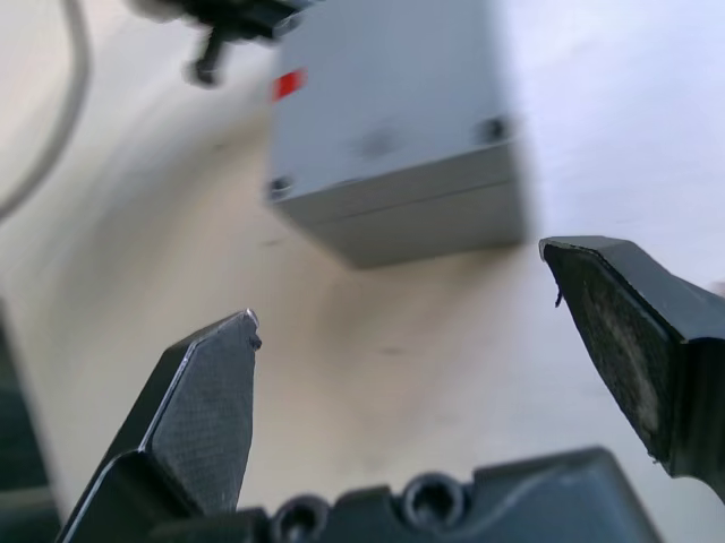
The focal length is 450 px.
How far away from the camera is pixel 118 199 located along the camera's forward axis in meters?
0.269

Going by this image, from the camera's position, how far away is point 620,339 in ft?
0.246

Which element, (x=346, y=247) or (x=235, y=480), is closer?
(x=235, y=480)

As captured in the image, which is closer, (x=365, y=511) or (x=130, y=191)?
(x=365, y=511)

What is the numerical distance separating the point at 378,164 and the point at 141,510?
9.6 cm

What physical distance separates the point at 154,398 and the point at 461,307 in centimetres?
11.2

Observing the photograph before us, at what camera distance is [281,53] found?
0.523 feet

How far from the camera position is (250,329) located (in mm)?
103

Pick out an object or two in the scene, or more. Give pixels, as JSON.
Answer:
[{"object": "lid", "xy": [380, 102]}]

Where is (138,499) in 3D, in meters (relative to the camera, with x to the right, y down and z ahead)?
(-0.032, 0.033, 0.062)

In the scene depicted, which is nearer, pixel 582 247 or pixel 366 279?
pixel 582 247

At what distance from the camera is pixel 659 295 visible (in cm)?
6.7

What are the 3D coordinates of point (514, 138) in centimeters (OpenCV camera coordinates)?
(3.8, -3.2, 11.0)

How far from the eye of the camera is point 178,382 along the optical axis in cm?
7.3

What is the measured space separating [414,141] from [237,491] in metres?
0.093

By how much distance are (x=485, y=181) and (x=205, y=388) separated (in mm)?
90

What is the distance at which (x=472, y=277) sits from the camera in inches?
6.39

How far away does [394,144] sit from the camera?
0.406 ft
